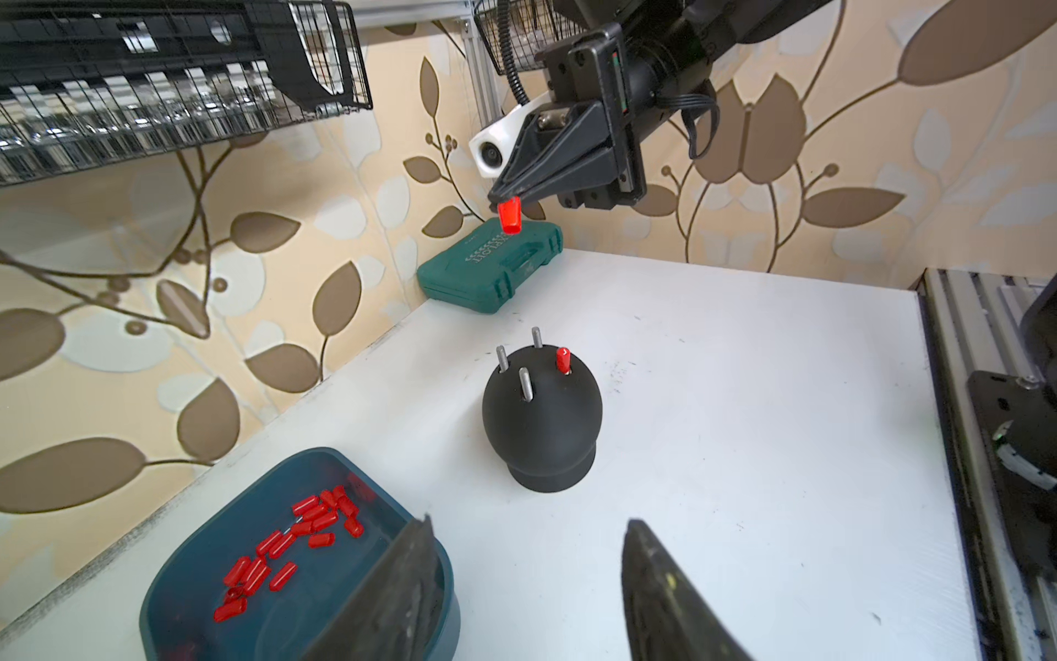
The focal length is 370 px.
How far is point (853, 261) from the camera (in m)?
0.560
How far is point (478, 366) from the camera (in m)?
0.528
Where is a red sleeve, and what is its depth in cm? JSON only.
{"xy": [564, 360], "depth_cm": 32.2}
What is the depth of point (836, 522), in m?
0.298
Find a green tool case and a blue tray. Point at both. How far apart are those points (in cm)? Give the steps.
Green tool case: pixel (486, 270), depth ~ 63.8 cm
Blue tray: pixel (172, 583), depth ~ 29.9 cm
Offset in the image plane ~ 36.2 cm
Depth offset = 63.8 - 29.9 = 33.9 cm
Total distance = sqrt(offset in the image plane**2 + depth offset**2) = sqrt(36.2**2 + 33.9**2) = 49.6 cm
